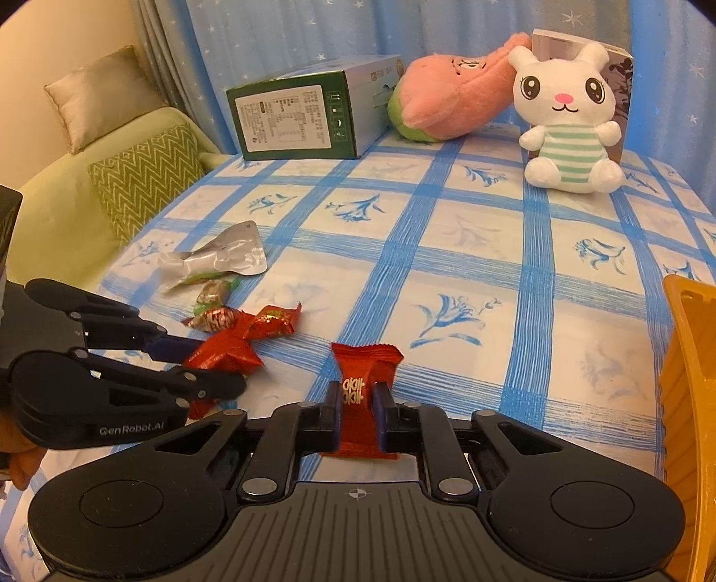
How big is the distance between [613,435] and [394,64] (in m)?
0.589

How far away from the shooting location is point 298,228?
319 mm

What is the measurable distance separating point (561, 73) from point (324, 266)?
0.323 metres

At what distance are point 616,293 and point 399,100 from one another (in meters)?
0.365

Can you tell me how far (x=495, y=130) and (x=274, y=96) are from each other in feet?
1.136

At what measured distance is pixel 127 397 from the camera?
0.384ft

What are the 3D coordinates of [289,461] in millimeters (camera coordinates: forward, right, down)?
(65, -14, 32)

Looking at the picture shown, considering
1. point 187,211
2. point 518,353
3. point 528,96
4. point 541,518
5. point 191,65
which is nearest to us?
point 541,518

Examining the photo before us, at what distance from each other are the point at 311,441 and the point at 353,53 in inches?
32.02

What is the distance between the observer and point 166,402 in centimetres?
13.0

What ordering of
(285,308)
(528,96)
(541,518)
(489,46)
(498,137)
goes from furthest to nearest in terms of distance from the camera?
(489,46)
(498,137)
(528,96)
(285,308)
(541,518)

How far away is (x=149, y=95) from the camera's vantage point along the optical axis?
0.952 meters

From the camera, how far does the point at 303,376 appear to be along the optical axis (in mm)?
212

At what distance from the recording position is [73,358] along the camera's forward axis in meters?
0.114

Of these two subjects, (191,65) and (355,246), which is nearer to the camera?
(355,246)

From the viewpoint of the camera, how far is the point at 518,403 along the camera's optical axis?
17.6 centimetres

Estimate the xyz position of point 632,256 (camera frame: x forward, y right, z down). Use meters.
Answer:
(0.232, 0.258, -0.049)

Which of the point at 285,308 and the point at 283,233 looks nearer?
the point at 285,308

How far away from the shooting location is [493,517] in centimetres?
4.6

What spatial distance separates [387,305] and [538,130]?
26.7cm

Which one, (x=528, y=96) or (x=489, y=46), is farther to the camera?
(x=489, y=46)

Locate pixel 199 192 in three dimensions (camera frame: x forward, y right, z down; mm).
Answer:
(434, -229, -172)

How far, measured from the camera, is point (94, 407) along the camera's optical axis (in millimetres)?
96
